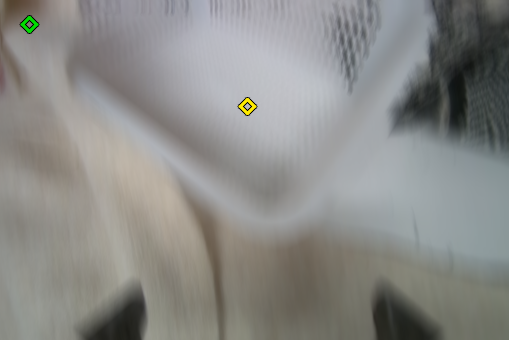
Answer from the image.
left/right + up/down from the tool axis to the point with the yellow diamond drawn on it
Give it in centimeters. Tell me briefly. Slide 1.1 cm to the left and 2.1 cm up.
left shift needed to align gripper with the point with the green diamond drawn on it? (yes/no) yes
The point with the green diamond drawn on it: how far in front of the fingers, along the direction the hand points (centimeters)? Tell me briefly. Roughly 16.7 cm ahead of the tips.
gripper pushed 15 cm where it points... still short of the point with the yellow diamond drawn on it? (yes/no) yes
